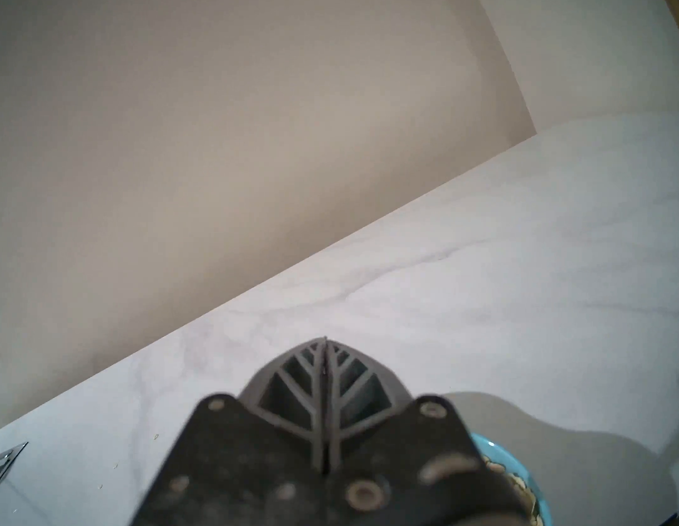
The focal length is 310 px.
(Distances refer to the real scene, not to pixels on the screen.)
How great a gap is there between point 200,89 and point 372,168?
52.8cm

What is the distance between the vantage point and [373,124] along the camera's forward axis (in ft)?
2.814

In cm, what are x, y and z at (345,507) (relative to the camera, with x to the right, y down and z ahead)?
(0.1, 4.1, 4.7)

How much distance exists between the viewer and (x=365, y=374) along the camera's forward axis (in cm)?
9.7

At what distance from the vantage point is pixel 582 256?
278mm

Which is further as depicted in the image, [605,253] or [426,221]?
[426,221]

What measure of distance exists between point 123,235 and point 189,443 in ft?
3.259

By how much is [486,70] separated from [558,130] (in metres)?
0.311

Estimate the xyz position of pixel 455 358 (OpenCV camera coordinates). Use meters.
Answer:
(0.097, 0.080, 0.252)

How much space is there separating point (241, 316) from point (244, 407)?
583 millimetres

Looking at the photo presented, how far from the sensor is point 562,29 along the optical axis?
2.026 ft

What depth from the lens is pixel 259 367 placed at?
0.403 meters

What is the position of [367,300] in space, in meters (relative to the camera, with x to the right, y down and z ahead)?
(0.040, 0.052, 0.425)

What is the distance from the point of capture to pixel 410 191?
0.929 meters

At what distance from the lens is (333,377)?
96 mm

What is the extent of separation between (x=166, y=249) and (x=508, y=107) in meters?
1.139

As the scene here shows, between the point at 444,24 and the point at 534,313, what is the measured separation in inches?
36.66

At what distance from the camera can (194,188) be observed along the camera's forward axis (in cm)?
83.5

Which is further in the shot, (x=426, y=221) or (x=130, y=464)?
(x=426, y=221)

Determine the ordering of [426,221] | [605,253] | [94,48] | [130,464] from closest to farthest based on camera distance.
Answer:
[605,253] → [130,464] → [426,221] → [94,48]

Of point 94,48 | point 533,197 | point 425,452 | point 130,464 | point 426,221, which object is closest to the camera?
point 425,452

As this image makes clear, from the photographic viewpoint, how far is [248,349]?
0.468 meters
